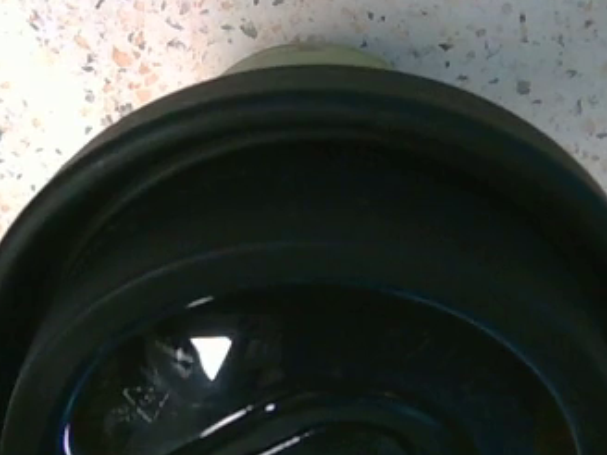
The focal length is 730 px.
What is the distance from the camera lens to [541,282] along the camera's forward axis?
71 mm

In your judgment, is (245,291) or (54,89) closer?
(245,291)

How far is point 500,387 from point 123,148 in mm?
46

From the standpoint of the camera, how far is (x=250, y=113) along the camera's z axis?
0.237ft

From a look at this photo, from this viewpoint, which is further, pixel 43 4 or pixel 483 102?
pixel 43 4

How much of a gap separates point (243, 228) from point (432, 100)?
0.023 metres

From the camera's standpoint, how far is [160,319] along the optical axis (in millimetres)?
69

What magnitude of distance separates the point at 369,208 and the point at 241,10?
0.395ft

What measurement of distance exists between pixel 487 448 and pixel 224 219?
3.7 centimetres

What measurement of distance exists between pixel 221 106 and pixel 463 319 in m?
0.032

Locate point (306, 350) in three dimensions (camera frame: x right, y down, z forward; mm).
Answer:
(0, 12, 73)

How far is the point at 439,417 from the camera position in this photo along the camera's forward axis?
2.95 inches

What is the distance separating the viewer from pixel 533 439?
76 mm

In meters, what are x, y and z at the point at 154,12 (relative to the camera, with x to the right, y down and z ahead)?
(-0.036, -0.052, 0.176)

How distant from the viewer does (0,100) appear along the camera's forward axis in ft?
0.608

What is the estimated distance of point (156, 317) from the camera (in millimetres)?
68

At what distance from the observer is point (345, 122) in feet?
0.239

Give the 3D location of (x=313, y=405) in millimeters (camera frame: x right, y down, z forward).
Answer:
(1, 18, 73)

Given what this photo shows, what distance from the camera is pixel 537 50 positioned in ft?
0.592

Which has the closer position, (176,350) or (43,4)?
(176,350)
